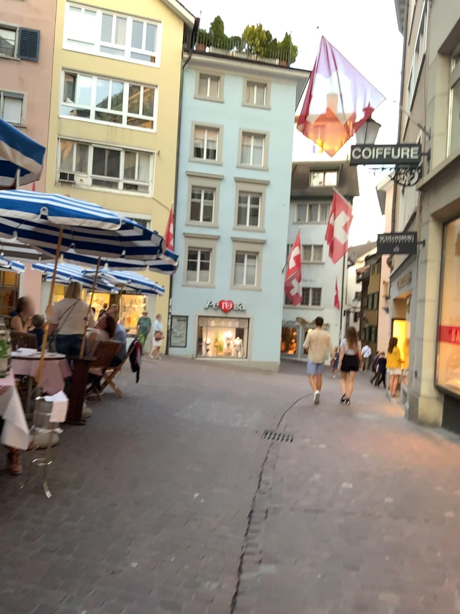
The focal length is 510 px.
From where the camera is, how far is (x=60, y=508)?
11.1 ft

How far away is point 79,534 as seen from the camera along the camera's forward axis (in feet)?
10.00

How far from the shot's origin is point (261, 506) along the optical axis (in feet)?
12.7

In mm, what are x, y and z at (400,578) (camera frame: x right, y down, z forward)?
(950, 1541, 2846)

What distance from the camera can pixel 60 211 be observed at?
13.7 feet

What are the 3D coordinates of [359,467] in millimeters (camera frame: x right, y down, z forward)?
(1261, 1618, 4957)

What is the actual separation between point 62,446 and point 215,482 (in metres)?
1.57

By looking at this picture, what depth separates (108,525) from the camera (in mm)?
3225

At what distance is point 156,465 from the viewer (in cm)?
459

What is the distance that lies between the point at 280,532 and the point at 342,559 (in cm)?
49

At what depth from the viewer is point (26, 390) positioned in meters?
3.50

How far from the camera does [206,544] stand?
3.12 meters

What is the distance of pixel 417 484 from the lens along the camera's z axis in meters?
4.52

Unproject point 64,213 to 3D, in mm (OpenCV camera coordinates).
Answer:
(-1352, -713, 4215)
